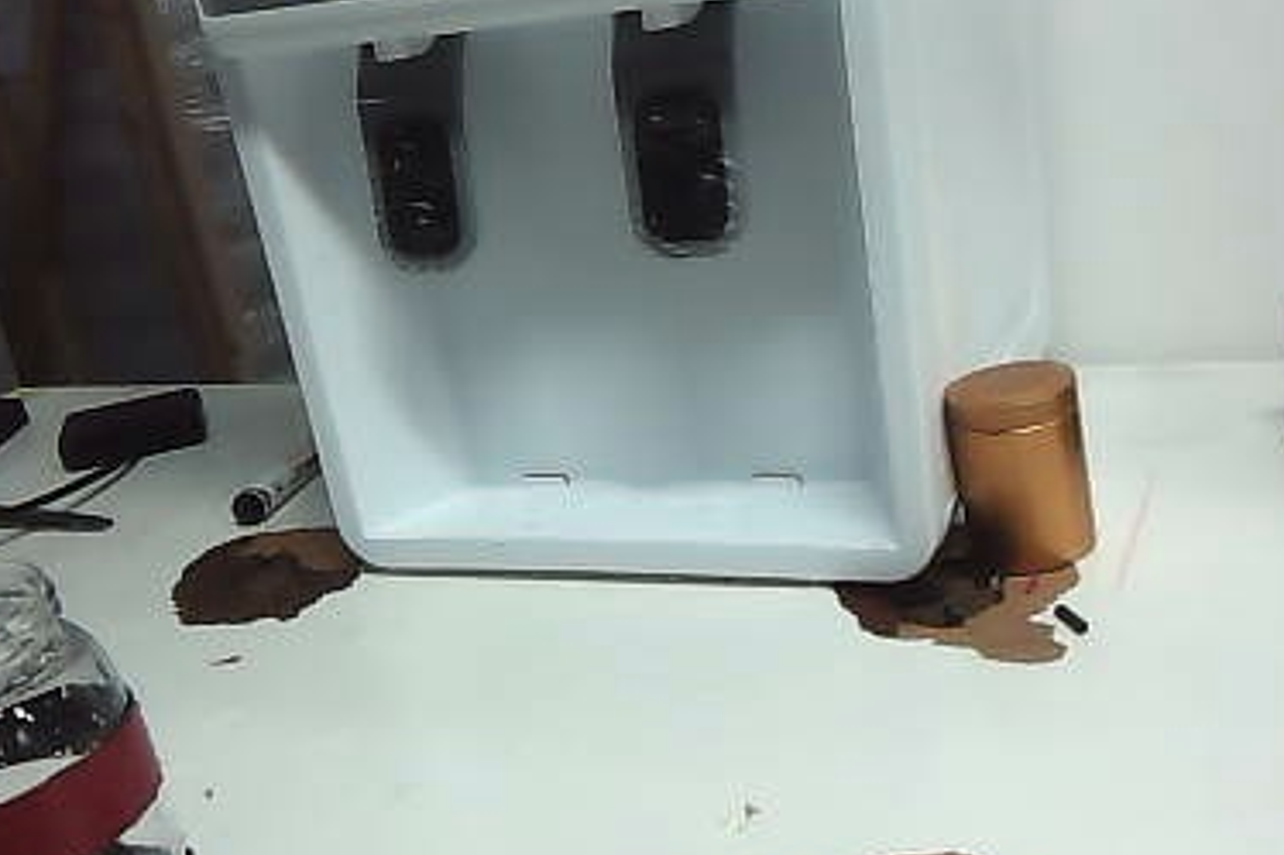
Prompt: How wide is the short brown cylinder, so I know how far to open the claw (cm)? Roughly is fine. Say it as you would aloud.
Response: Four centimetres.

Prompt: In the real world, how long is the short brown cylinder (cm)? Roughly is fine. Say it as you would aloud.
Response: Seven centimetres.

